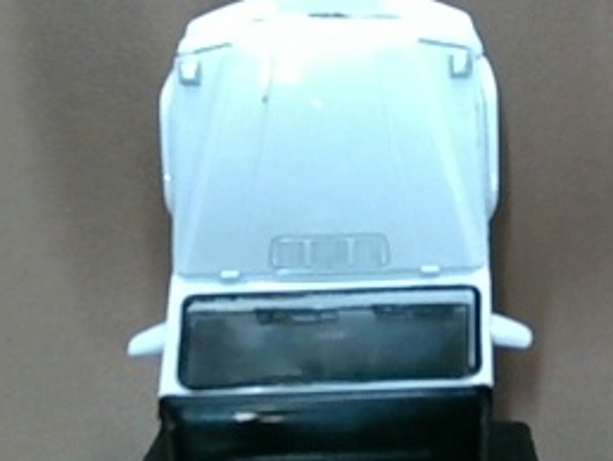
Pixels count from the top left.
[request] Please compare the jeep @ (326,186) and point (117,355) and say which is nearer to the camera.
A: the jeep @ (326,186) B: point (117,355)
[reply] A
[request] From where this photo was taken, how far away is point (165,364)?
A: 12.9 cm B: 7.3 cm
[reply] A
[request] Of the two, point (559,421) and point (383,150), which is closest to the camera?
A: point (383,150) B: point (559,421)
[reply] A
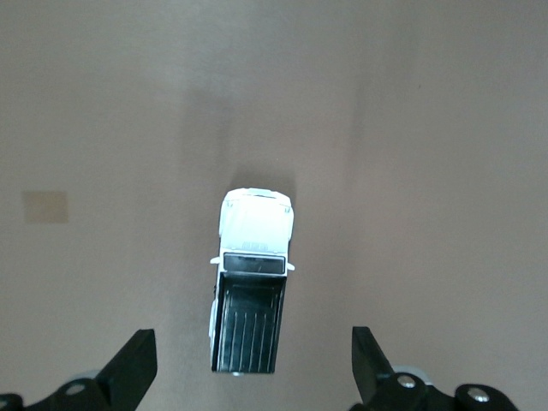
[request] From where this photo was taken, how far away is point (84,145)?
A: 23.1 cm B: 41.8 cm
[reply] A
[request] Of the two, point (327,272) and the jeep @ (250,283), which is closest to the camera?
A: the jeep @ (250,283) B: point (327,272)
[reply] A
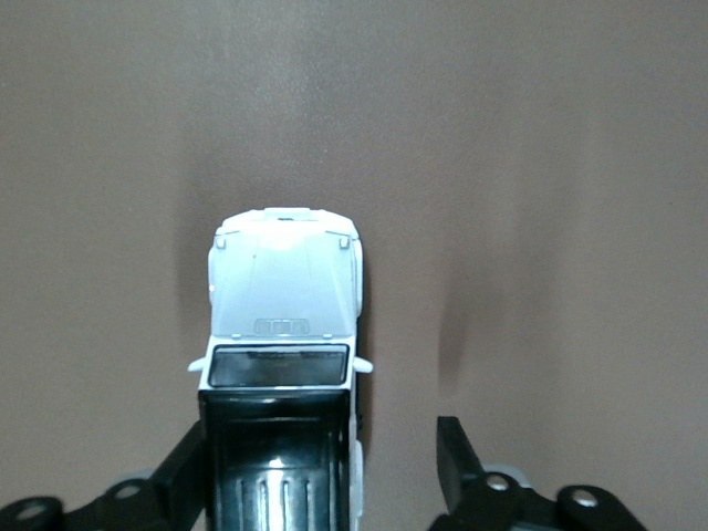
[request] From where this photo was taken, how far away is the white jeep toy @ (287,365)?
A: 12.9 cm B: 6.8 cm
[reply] A
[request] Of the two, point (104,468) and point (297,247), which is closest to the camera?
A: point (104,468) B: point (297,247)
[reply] B
